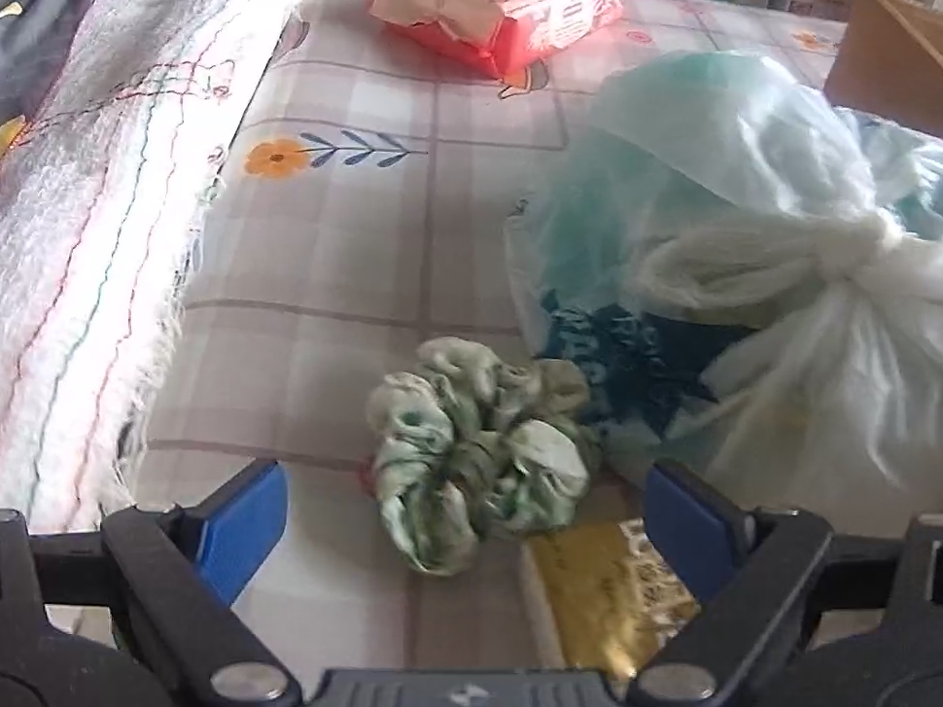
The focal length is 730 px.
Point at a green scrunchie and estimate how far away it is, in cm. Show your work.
Location: (481, 450)
Opposite edges: (373, 461), (596, 448)
Span in pixels = √((596 - 373)² + (461 - 448)²) = 223 px
Real span ≈ 7.9 cm
Depth = focal length × real span / span in pixels = 730 × 7.9 / 223 = 25.9 cm
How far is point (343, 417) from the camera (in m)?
0.28
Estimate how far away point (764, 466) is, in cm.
22.9
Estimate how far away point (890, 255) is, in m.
0.22
